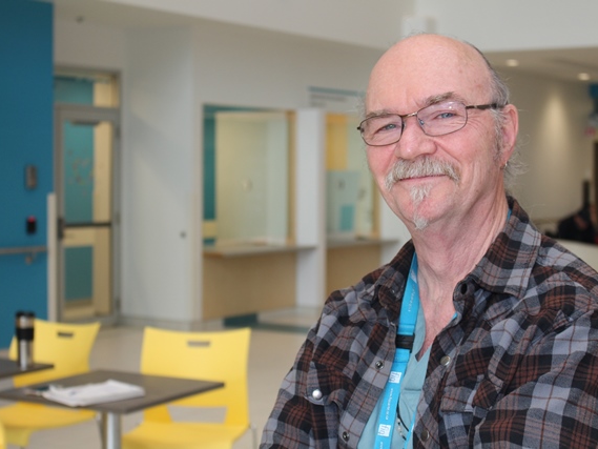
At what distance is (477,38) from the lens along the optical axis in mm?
12369

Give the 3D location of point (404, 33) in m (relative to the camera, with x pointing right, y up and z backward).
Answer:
(1.37, 2.49, -12.81)

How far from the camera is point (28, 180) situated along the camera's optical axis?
923cm

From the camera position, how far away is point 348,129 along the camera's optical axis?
42.2 ft

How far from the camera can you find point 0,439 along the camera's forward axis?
11.5 ft

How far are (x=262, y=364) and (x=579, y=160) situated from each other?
11835 millimetres

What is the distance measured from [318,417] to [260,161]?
33.8 ft

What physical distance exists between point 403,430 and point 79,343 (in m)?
4.20

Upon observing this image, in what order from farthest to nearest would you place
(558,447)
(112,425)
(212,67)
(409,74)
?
(212,67) → (112,425) → (409,74) → (558,447)

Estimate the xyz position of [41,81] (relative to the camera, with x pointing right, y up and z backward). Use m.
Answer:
(-2.44, 1.36, -9.33)

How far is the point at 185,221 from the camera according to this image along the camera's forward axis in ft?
34.7

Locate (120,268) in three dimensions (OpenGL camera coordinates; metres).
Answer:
(-2.01, -0.50, -11.08)

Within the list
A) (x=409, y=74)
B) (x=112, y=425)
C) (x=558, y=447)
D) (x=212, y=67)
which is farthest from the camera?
(x=212, y=67)

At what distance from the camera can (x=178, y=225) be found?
10.6 meters

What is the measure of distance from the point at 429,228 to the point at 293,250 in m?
10.6

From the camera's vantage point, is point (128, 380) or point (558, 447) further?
point (128, 380)

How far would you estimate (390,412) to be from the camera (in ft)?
4.72

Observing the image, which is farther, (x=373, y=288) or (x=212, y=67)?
(x=212, y=67)

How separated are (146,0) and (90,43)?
5.70ft

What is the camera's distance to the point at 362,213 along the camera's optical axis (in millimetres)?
13295

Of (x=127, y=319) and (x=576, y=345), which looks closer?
(x=576, y=345)

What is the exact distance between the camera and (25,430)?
16.3 ft

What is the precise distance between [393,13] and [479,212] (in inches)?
439
